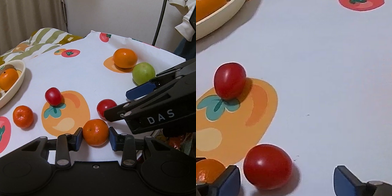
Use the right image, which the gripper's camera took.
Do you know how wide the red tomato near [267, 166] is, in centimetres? From the image, the width of the red tomato near [267, 166] is estimated at 3.3 centimetres.
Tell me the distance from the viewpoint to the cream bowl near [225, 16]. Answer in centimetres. The cream bowl near [225, 16] is at a depth of 30.1 centimetres.
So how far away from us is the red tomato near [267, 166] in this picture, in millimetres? From the lens, the red tomato near [267, 166] is about 164 millimetres away.
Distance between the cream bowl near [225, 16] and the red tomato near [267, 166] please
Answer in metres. The vector from the cream bowl near [225, 16] to the red tomato near [267, 166] has a length of 0.215 metres.
